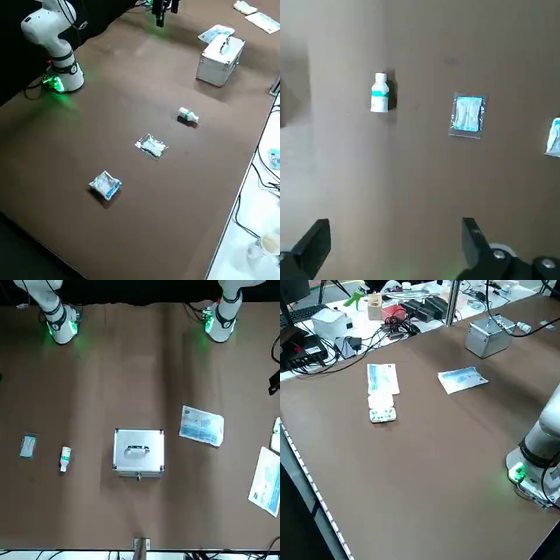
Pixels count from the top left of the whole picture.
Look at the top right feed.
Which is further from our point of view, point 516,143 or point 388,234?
point 388,234

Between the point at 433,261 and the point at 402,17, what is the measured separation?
70.3 cm

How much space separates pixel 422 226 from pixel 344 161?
0.300 metres

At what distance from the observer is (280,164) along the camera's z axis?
2.113 feet

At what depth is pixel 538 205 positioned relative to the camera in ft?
2.172

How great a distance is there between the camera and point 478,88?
0.611 meters

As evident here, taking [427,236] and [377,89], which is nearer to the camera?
[377,89]

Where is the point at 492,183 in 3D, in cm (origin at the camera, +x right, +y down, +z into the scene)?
(20.5, 12.4, 65.2)

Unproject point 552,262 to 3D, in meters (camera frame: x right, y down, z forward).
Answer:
(0.052, 0.049, 0.091)

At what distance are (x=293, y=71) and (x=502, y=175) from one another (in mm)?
651

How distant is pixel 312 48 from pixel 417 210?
0.538m

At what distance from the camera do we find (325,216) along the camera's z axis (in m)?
0.669

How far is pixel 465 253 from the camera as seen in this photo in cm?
12.7

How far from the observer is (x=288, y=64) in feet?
1.971

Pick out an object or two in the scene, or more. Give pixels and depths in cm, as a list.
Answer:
- disinfectant (379,91): 56.9 cm

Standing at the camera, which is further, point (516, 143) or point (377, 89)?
point (516, 143)

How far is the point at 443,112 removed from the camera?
2.037ft

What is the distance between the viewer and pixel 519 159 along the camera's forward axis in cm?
64.2
